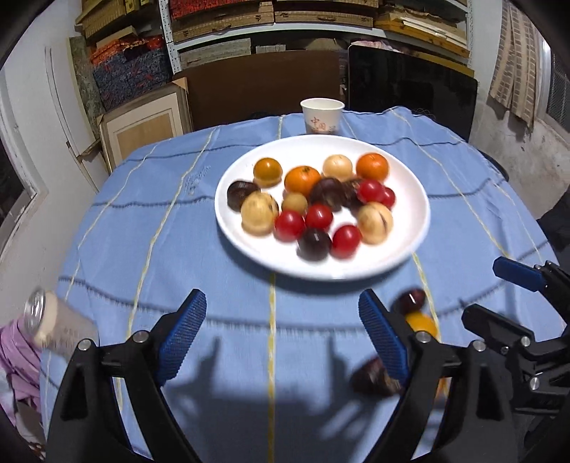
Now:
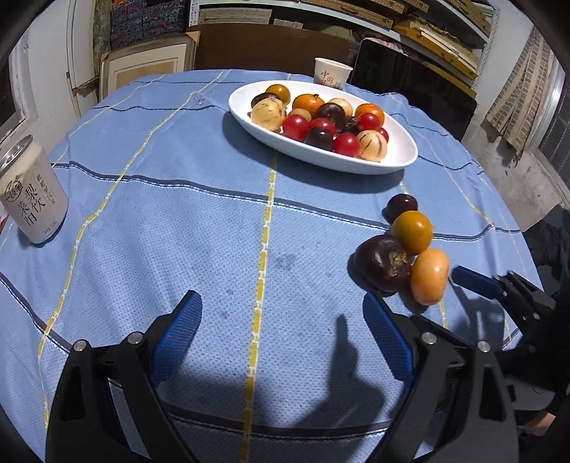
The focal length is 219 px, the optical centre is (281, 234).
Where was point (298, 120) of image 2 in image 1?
[291, 218]
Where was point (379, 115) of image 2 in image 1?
[382, 168]
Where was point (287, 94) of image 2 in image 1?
[277, 169]
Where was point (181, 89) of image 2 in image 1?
[173, 168]
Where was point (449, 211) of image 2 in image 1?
[468, 265]
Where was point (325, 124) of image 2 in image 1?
[320, 214]
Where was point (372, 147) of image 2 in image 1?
[375, 228]
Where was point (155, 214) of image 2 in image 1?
hidden
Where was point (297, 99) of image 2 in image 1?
[288, 176]
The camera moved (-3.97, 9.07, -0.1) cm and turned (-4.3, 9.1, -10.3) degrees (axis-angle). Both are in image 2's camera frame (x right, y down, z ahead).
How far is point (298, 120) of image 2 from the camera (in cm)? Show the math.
In image 1: (291, 218)
Lens distortion: too large to triangulate
Estimated depth ≈ 21.2 cm
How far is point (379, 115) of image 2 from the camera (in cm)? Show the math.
In image 1: (382, 168)
Lens distortion: too large to triangulate
Estimated depth ≈ 26.6 cm
